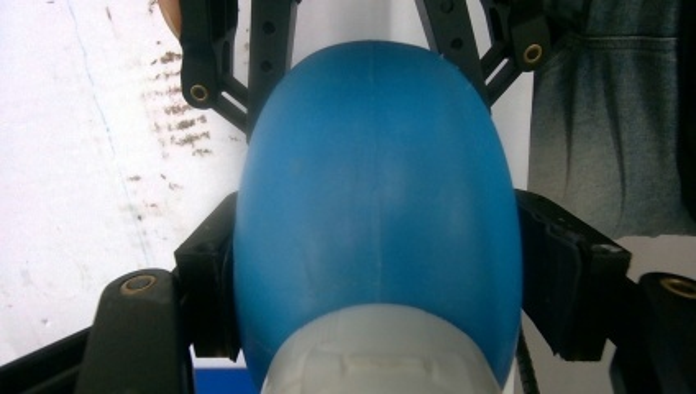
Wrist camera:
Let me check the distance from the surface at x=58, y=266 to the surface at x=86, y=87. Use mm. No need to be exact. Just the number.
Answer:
156
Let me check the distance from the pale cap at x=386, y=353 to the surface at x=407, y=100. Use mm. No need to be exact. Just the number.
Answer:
45
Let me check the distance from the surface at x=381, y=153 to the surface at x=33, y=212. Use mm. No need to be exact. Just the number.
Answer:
339
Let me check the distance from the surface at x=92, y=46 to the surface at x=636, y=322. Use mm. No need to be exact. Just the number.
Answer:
315
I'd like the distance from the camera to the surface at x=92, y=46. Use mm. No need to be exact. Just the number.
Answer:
242
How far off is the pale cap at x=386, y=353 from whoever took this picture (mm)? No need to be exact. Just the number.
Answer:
53
